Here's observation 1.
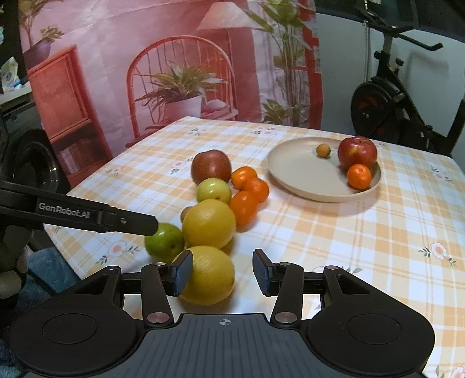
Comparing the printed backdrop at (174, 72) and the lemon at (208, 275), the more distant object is the printed backdrop.
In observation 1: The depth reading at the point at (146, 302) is 0.065 m.
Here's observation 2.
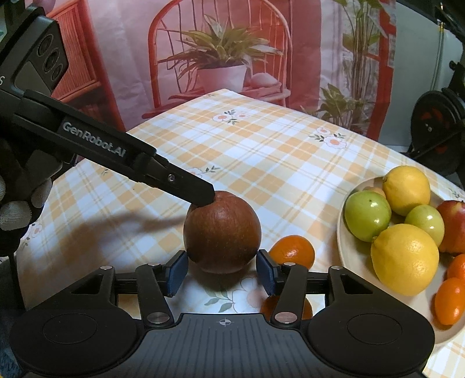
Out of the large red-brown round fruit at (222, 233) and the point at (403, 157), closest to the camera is the large red-brown round fruit at (222, 233).
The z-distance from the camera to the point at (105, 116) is 0.537 m.
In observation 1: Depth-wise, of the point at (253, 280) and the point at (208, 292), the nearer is the point at (208, 292).
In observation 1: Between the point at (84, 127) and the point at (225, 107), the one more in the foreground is the point at (84, 127).
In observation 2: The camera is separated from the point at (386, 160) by 0.265 m.
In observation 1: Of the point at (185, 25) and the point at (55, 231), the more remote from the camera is the point at (185, 25).
